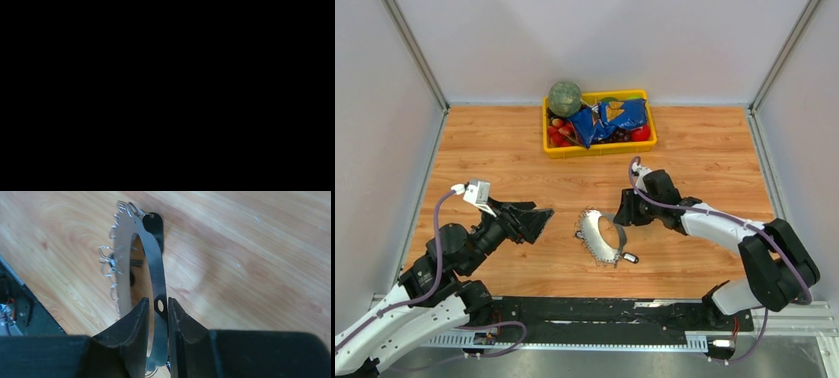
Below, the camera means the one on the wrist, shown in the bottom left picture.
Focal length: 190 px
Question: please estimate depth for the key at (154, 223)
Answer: 190 mm

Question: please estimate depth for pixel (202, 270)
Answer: 182 mm

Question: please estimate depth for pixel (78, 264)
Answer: 274 mm

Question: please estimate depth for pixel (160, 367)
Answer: 232 mm

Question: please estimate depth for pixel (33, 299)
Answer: 362 mm

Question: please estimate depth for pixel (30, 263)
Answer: 348 mm

